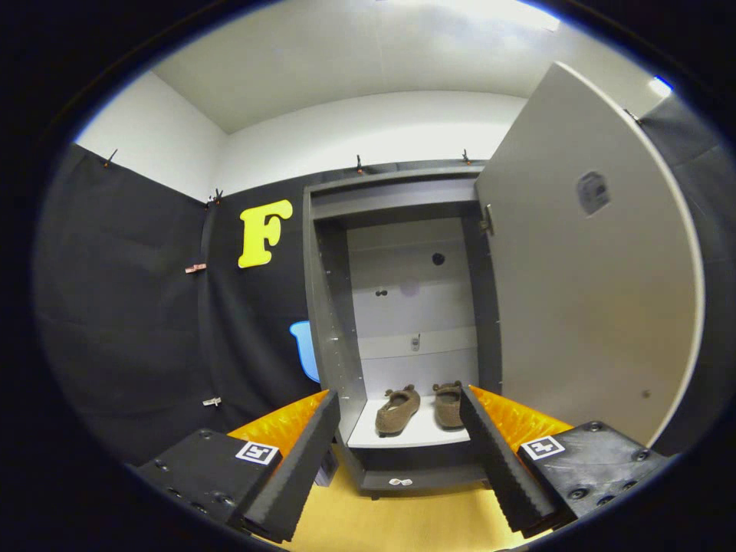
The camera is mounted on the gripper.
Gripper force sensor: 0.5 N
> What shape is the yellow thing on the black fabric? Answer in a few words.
The letter F
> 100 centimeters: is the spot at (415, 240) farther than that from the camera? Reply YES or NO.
NO
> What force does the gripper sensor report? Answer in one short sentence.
The gripper force sensor reads 0.5 N.
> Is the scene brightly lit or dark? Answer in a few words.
Brightly lit from above
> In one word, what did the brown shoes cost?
Unknown
